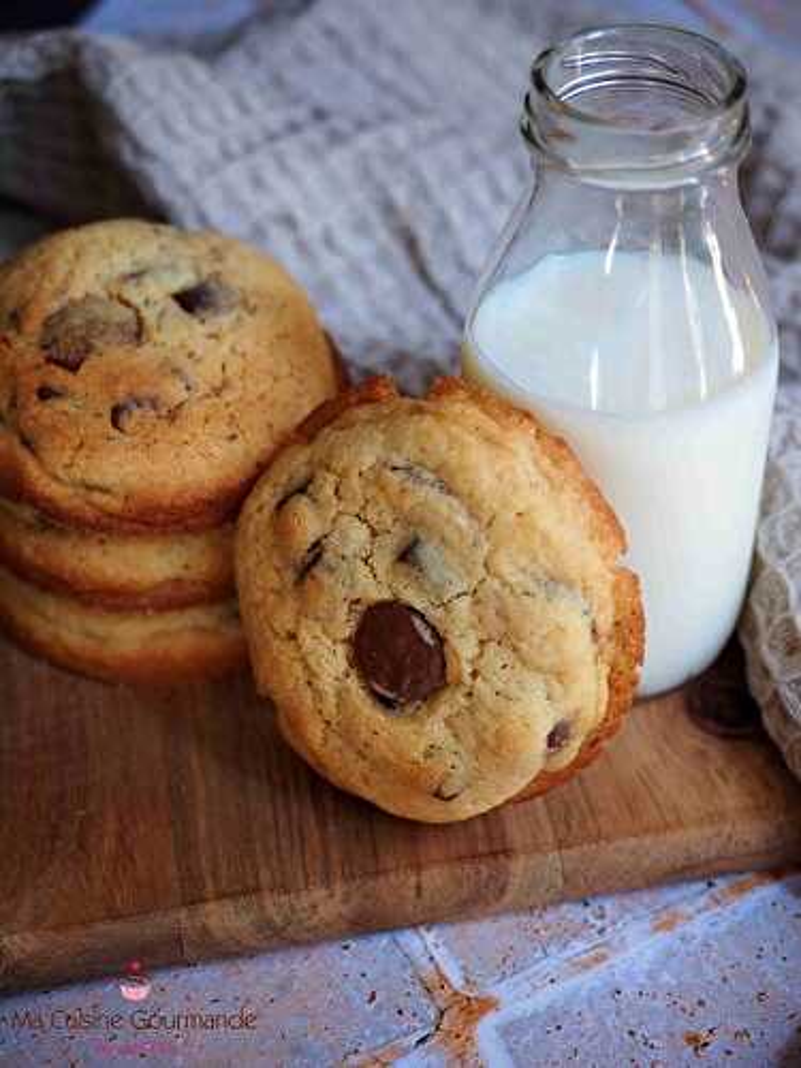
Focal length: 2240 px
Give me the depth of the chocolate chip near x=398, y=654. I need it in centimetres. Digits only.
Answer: 43.1
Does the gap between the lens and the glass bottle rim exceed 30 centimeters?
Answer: Yes.
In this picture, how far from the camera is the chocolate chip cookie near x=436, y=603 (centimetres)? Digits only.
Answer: 42.9
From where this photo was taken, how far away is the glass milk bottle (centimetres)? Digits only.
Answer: 44.2
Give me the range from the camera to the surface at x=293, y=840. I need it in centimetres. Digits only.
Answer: 45.5
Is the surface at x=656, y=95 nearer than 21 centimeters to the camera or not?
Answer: No.
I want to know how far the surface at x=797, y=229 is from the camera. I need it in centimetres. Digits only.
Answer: 57.4
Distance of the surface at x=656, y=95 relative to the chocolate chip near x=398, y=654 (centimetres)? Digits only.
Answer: 12.6
